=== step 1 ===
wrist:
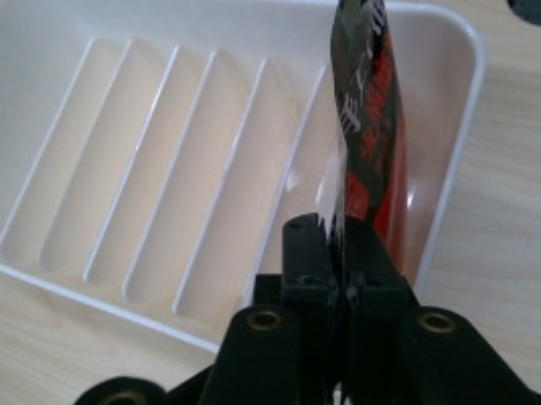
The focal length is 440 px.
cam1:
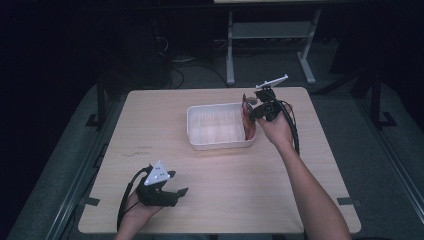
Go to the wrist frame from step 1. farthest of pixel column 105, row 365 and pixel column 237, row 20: Pixel column 105, row 365.
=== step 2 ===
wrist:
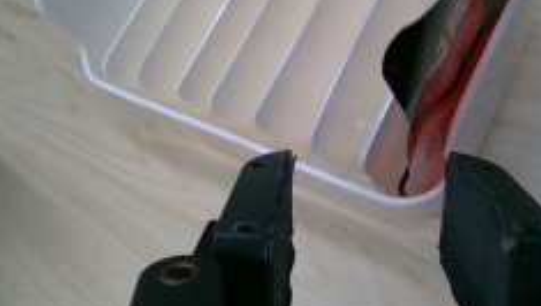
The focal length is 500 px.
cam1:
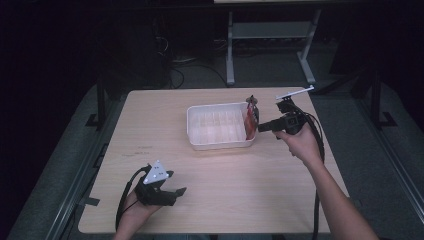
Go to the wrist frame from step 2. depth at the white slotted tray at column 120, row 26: 30.2 centimeters.
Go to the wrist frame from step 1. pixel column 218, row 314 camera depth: 19.1 centimeters.
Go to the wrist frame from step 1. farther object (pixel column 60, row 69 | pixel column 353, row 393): Pixel column 60, row 69.
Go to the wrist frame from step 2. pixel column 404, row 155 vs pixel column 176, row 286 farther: Pixel column 404, row 155.
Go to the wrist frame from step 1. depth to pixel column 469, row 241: 21.6 centimeters.
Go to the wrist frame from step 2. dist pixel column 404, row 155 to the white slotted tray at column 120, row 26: 18.9 centimeters.
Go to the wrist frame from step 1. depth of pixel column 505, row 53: 24.1 centimeters.
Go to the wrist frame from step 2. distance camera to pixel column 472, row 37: 15.5 centimeters.
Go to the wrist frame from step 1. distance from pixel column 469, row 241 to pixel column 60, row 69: 23.6 centimeters.
